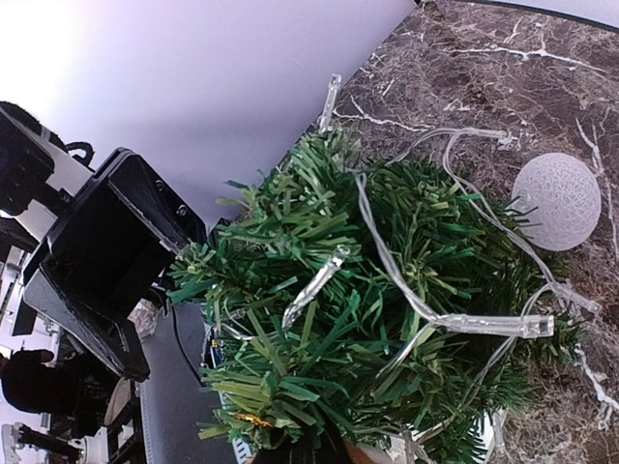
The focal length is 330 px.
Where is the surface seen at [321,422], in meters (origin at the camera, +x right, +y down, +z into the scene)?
(0.005, 0.046, 0.072)

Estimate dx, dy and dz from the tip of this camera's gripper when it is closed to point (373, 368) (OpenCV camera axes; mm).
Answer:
(22, -10, 1)

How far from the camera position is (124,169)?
0.500 ft

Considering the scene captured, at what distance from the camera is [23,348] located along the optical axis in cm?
233.3

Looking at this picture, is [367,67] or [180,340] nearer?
[367,67]

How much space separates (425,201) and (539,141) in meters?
0.318

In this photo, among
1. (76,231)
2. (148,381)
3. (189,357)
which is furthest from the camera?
(148,381)

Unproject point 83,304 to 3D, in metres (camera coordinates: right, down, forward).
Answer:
(-0.105, 0.035, 0.134)

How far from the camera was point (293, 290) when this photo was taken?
0.112m

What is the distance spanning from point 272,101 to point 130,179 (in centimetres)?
56.4

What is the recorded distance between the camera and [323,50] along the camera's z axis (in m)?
0.626

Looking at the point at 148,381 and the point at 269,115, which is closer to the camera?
the point at 269,115

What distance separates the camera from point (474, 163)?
0.360 m

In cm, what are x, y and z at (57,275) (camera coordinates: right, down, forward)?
(-12.4, 2.2, 13.7)

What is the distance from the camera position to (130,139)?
1.960 ft

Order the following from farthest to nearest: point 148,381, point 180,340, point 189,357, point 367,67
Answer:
point 148,381 > point 180,340 > point 189,357 > point 367,67

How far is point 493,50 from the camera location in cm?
38.9

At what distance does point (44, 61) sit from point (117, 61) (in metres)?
0.154

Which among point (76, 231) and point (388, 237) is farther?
point (76, 231)

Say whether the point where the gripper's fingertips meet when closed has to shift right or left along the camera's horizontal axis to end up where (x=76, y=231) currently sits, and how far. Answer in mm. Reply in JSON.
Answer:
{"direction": "left", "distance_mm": 117}

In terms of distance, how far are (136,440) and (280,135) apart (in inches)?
33.74

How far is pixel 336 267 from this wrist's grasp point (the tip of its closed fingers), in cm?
4.3

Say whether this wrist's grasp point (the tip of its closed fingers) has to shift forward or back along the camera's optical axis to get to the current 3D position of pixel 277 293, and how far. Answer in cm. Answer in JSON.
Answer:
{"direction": "forward", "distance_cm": 1.9}

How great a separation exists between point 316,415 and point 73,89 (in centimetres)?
68.9

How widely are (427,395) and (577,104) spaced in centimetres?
38.8

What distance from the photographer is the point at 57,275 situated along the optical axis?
137mm

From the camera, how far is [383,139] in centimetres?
49.6
